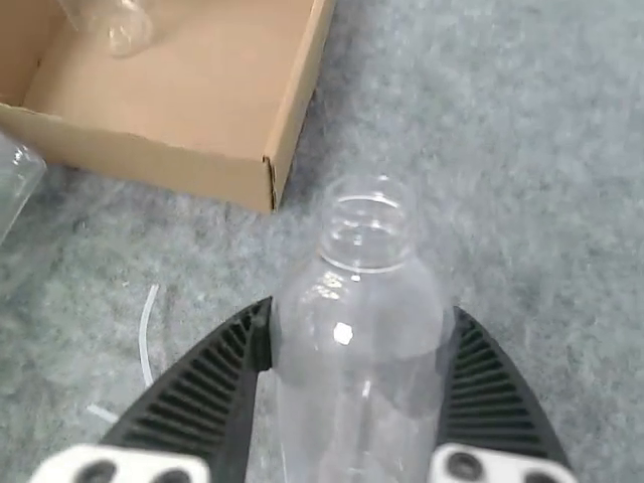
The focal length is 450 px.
If I'm looking through this camera, how far away is the spot at (66, 68)?
Answer:
~10.4 inches
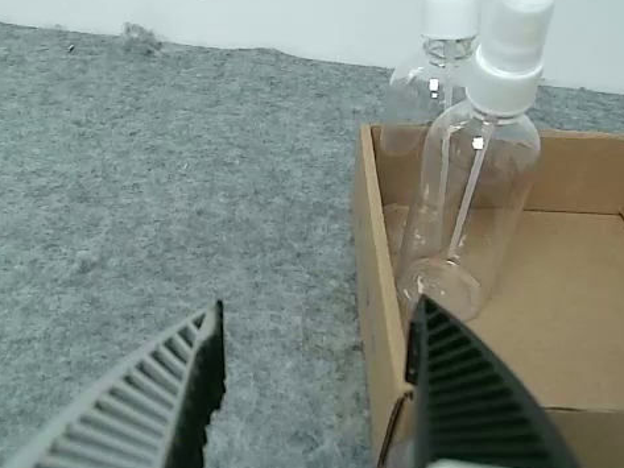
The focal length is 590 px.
If I'm looking through this camera, how far away is the spot at (286, 367)?
Answer:
~11.7 inches
